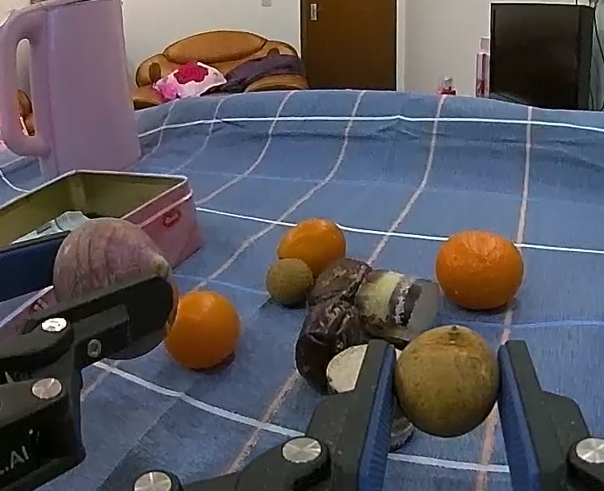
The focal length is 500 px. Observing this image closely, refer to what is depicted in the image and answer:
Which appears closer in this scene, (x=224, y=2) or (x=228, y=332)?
(x=228, y=332)

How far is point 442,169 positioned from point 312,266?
0.201 metres

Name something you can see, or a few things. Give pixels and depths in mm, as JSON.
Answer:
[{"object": "small round tan fruit", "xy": [449, 379], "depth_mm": 101}]

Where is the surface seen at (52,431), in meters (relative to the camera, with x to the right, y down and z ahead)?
(-0.055, 0.038, 0.090)

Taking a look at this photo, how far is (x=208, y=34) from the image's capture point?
3875mm

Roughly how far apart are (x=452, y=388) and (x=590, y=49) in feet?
5.421

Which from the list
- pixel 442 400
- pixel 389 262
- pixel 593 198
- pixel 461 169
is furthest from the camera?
pixel 461 169

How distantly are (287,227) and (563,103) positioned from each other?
153.2cm

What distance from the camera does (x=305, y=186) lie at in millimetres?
444

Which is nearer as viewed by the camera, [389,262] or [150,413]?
[150,413]

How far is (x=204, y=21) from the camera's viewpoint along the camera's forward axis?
407.1 centimetres

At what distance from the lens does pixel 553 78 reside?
1547 millimetres

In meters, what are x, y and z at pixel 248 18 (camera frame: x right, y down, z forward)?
(-0.571, -1.969, 4.090)

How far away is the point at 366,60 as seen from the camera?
433.4 centimetres

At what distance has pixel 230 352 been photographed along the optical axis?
0.227 m

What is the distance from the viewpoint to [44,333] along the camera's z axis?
0.113 m

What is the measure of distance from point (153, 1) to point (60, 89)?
4138 millimetres

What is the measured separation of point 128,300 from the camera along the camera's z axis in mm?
144
